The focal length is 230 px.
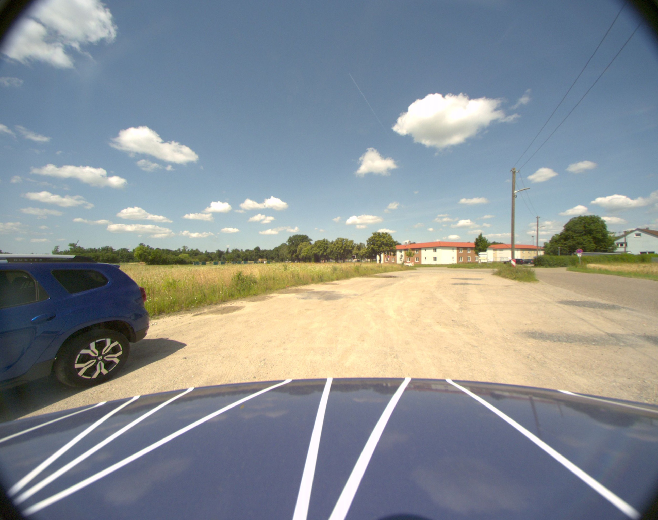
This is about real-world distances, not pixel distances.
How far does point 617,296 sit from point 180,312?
15.7 metres

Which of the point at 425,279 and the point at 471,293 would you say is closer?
the point at 471,293

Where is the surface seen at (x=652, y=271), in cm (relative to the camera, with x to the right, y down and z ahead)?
(2167, 59, 1555)

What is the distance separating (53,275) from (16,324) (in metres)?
0.67

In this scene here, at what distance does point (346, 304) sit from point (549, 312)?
244 inches

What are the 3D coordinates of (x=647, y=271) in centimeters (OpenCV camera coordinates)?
(2194, 60, 1598)

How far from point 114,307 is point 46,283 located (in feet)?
2.31

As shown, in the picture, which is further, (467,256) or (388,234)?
(467,256)

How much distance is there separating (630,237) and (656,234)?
4.59 meters

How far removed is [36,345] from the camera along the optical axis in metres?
2.47

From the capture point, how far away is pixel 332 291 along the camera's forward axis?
1250cm

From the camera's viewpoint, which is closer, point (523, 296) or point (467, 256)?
point (523, 296)

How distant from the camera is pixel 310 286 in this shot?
14.9 meters

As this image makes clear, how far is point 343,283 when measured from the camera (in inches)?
669

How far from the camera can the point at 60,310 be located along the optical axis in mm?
2740

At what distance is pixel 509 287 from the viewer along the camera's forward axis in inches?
487

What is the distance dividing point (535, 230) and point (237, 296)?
53041mm

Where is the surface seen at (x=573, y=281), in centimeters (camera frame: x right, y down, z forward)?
(1437, 111, 1367)

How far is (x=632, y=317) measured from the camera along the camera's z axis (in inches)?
238

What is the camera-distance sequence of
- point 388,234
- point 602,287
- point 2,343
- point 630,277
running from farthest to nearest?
1. point 388,234
2. point 630,277
3. point 602,287
4. point 2,343

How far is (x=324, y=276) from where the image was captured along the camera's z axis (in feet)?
59.5

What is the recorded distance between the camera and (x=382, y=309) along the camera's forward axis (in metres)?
7.72

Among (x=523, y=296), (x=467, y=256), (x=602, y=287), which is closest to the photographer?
(x=523, y=296)
